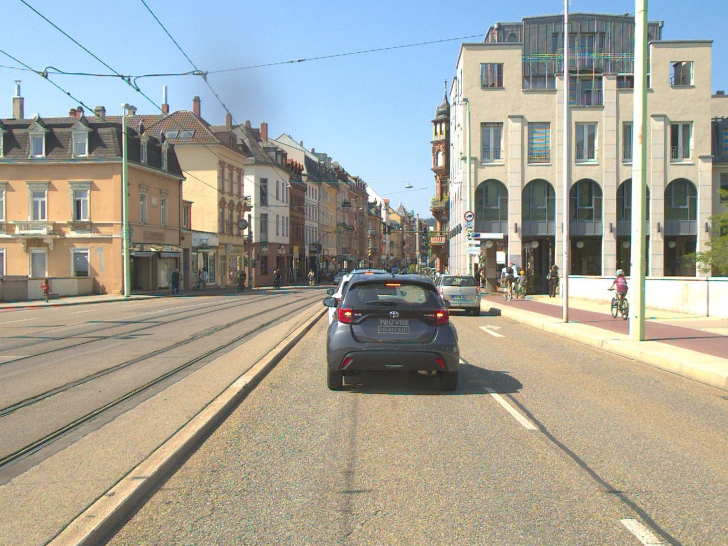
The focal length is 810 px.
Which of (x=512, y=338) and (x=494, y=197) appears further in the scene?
(x=494, y=197)

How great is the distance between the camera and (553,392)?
1061cm

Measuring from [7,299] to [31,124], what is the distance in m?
17.5

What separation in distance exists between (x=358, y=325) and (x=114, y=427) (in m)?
3.59

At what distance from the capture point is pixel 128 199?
52.9 meters

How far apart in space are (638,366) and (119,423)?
914cm

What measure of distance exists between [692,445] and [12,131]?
5339 centimetres

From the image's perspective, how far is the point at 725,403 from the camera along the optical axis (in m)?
9.80

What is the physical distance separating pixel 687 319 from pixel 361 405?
48.5 feet

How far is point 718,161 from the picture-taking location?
49019 mm

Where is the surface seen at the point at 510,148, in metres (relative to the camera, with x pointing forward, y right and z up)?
(49.13, 8.90, 7.19)

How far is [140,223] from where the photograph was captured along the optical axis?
54.7 meters

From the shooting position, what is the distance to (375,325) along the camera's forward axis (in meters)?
10.3

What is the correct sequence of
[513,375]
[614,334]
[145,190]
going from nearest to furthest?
[513,375] → [614,334] → [145,190]

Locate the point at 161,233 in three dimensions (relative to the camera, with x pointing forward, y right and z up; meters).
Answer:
(58.44, -14.49, 2.70)

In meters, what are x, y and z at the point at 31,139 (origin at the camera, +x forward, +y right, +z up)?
(52.40, -21.22, 8.15)

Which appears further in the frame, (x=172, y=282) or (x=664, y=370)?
(x=172, y=282)

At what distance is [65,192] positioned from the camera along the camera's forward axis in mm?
52199

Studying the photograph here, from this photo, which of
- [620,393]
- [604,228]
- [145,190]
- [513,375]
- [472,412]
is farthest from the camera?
[145,190]

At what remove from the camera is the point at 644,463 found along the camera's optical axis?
6.56 metres

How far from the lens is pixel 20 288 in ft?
139

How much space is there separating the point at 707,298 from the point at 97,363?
17.8 meters

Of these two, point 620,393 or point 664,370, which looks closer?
point 620,393
